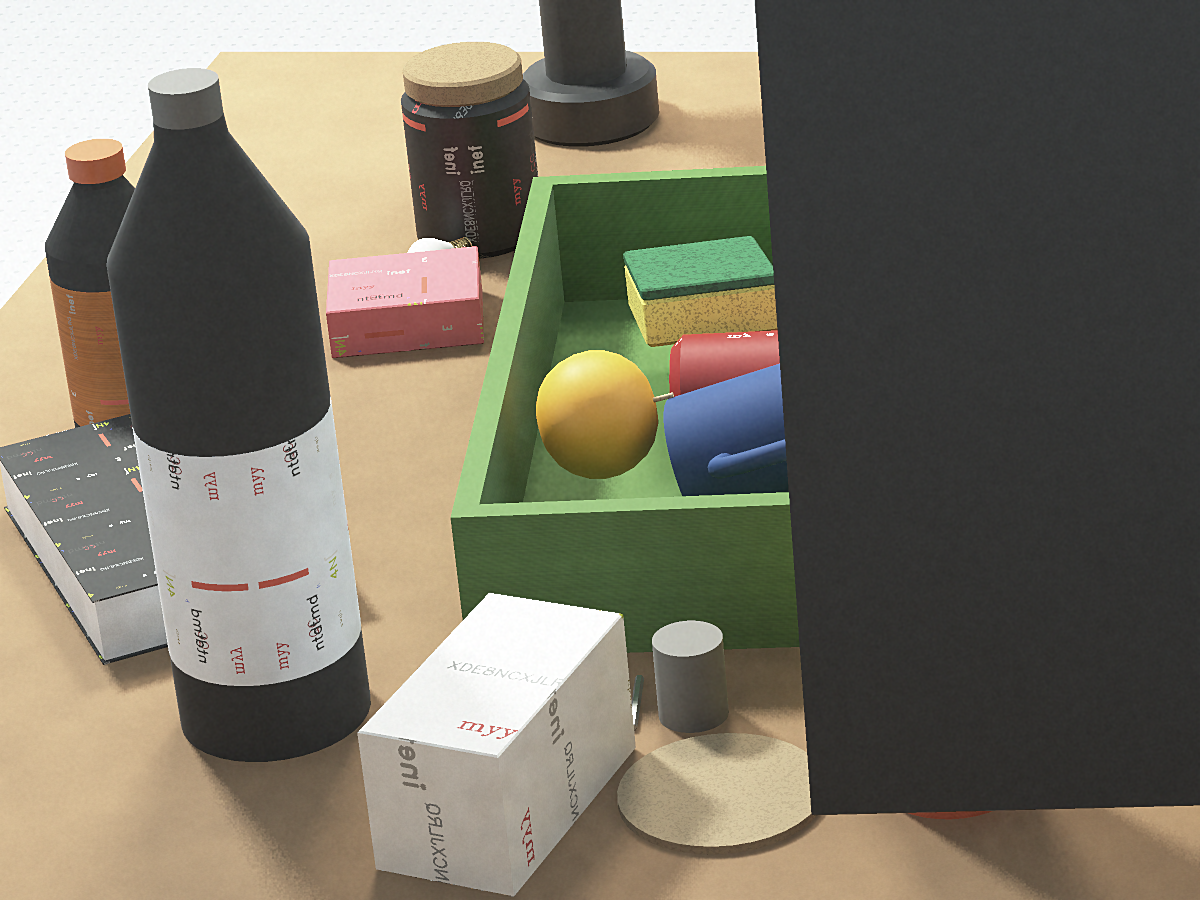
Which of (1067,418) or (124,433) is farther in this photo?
(124,433)

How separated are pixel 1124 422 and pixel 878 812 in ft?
0.626

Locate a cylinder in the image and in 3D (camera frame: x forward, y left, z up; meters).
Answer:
[690,676], at (1.598, -0.040, -0.101)

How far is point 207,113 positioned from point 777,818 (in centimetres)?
38.4

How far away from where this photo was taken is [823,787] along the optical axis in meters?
1.383

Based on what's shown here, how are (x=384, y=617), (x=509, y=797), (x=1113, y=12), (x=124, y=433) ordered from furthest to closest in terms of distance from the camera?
1. (x=124, y=433)
2. (x=384, y=617)
3. (x=509, y=797)
4. (x=1113, y=12)

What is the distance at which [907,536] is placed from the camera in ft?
4.362

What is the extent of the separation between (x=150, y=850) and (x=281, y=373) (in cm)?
21.6

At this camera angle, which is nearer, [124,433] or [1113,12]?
[1113,12]

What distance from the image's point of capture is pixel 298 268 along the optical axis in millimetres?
1539

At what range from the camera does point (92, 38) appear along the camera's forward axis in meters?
4.395

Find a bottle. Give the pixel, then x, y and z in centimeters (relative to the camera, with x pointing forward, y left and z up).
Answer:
(236, 442), at (154.8, 15.6, 0.3)

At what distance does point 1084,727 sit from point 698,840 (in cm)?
22.6

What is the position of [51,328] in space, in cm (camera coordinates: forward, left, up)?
(206.4, 31.5, 7.0)

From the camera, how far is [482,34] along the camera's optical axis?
4.290 metres

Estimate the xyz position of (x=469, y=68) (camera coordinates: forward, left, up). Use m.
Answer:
(2.067, 0.075, 0.219)

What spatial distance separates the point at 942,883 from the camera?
1.489 meters

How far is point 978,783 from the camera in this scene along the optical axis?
4.515ft

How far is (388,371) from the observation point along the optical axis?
1.974 m
